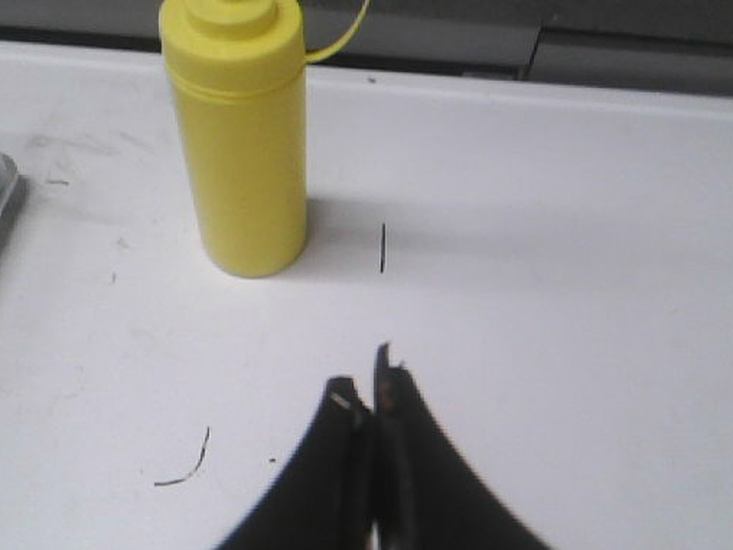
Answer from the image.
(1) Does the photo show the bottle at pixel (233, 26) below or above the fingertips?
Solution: above
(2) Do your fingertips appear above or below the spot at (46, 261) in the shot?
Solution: below
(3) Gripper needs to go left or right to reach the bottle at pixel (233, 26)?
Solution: left
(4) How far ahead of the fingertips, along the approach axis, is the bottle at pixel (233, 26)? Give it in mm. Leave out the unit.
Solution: 194
